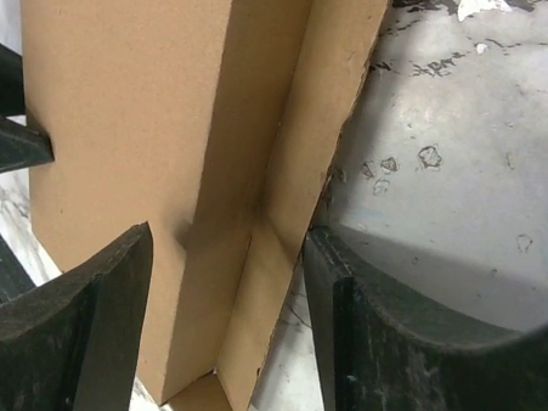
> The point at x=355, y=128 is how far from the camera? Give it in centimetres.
roughly 13.3 centimeters
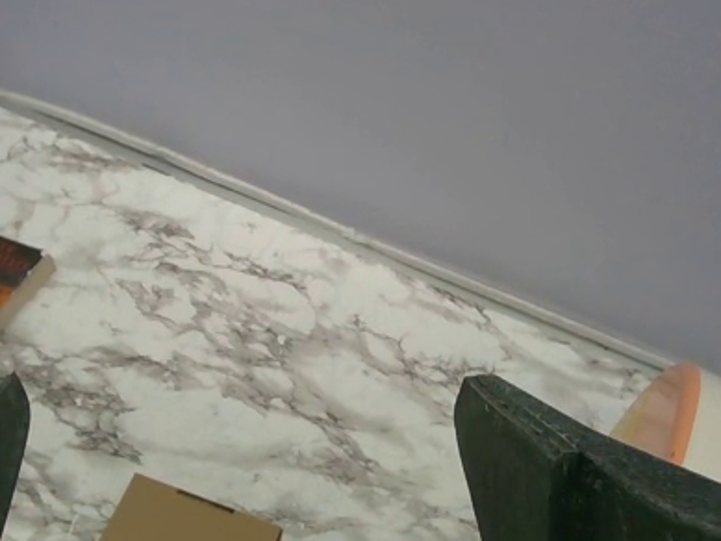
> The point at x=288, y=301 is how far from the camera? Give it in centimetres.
roughly 76.2 centimeters
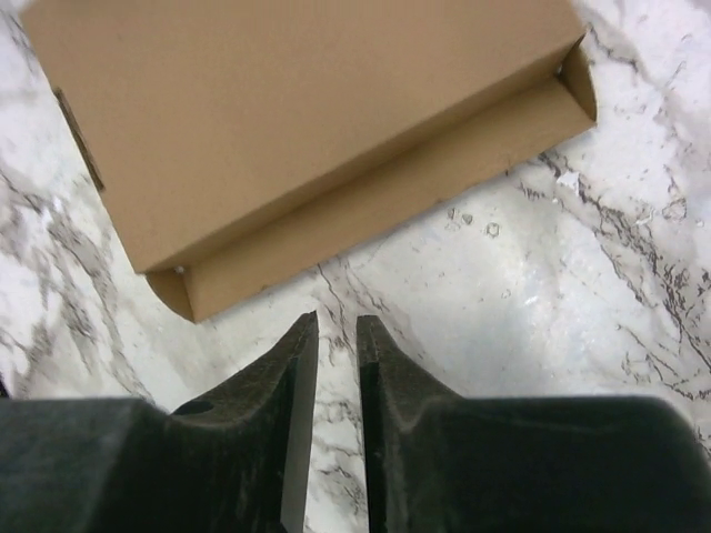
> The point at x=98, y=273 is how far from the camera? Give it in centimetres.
roughly 22.9 centimeters
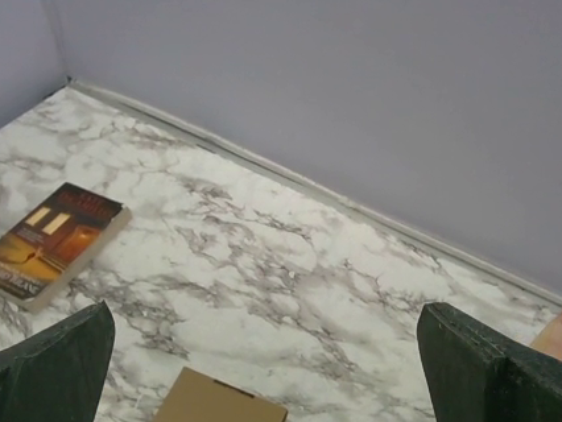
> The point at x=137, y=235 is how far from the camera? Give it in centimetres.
roughly 76.7 centimeters
